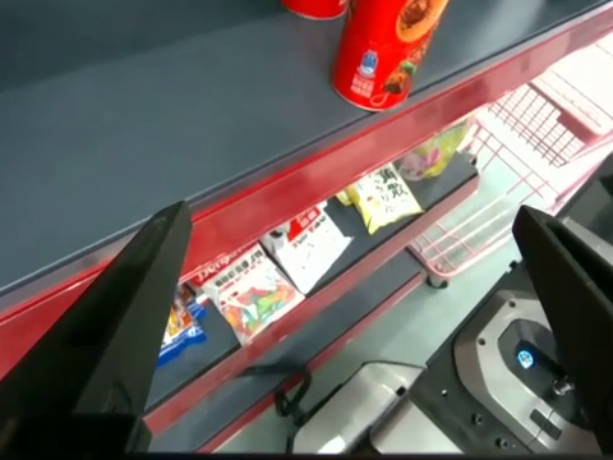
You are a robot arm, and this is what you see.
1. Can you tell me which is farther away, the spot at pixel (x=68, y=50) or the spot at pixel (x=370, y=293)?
spot at pixel (x=370, y=293)
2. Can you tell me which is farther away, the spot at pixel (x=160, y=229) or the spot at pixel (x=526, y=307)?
spot at pixel (x=526, y=307)
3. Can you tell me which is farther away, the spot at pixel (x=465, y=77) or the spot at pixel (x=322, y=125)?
spot at pixel (x=465, y=77)
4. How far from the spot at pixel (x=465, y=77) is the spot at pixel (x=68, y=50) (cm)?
32.6
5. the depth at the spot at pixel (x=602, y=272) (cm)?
9.4
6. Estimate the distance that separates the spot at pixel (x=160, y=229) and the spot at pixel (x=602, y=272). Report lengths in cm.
10.9
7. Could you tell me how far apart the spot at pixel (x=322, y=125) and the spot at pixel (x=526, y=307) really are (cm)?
27.7
